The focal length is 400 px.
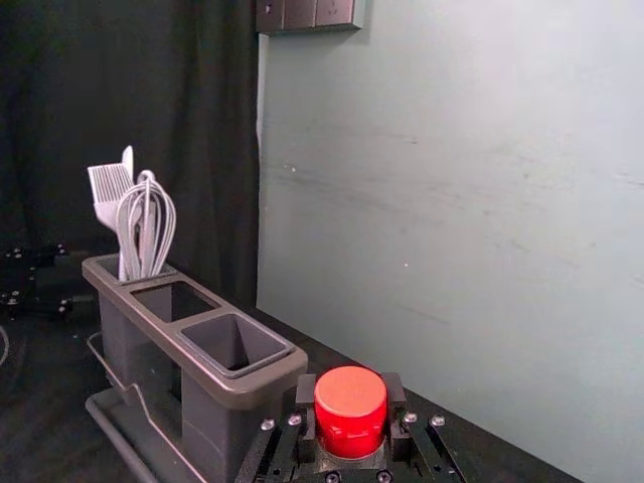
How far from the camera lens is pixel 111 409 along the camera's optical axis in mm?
390

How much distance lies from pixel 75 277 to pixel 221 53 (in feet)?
1.864

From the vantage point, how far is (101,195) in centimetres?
32.7

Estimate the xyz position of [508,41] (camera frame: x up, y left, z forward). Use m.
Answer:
(0.315, -0.293, 0.615)

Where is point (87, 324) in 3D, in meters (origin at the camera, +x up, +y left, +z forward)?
(-0.111, 0.316, 0.531)

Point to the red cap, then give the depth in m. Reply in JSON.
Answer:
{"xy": [350, 412], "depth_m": 0.123}

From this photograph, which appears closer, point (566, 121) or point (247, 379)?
point (247, 379)

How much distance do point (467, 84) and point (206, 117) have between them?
57.0cm

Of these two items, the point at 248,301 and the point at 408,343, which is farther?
the point at 248,301

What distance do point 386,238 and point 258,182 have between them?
1.250 feet

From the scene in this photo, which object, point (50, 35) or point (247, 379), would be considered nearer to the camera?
point (247, 379)

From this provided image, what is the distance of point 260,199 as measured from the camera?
3.394 feet

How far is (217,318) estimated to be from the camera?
0.924 feet

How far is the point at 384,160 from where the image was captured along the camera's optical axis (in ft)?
2.585

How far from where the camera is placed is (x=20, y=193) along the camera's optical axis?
746 millimetres

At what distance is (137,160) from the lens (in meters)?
0.869

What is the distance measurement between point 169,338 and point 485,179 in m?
0.591

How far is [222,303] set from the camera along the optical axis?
30.5cm
